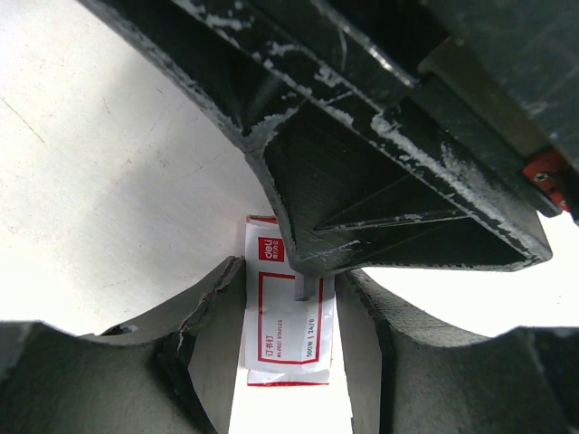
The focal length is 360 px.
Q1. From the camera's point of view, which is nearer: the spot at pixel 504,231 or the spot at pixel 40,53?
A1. The spot at pixel 504,231

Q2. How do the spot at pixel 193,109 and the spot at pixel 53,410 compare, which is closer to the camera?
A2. The spot at pixel 53,410

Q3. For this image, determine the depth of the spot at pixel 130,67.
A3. Around 12.6 centimetres

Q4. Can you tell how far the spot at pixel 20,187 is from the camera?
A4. Around 13.3 centimetres

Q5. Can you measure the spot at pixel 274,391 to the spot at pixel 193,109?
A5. Around 13.4 centimetres

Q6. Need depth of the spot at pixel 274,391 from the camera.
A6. Around 17.2 centimetres

